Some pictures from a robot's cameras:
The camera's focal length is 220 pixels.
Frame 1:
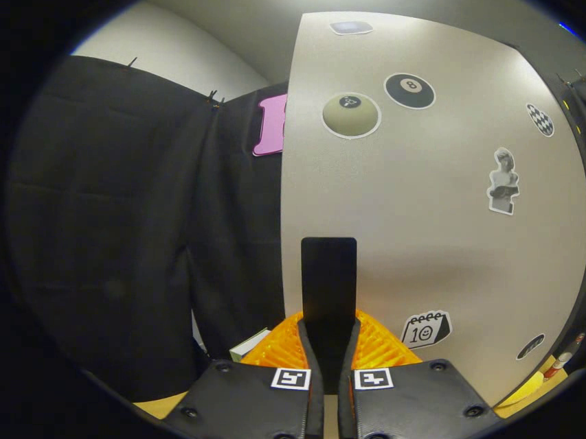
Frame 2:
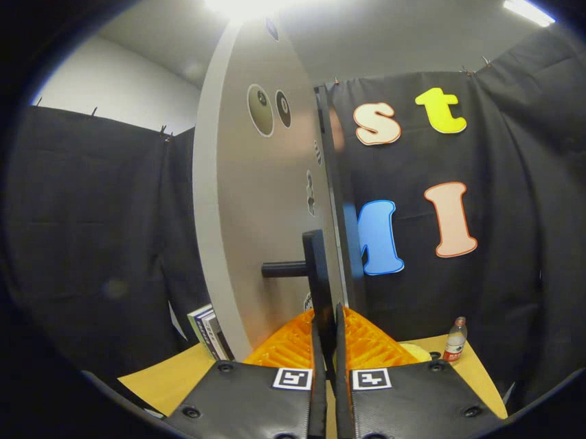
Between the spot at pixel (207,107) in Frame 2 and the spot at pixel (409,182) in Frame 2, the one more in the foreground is the spot at pixel (207,107) in Frame 2.
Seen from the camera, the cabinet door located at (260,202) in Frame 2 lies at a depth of 13.3 cm.
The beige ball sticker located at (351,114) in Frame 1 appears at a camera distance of 16.2 cm.
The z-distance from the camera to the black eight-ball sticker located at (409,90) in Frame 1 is 15.1 cm.
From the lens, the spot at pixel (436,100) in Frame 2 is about 64.7 cm away.
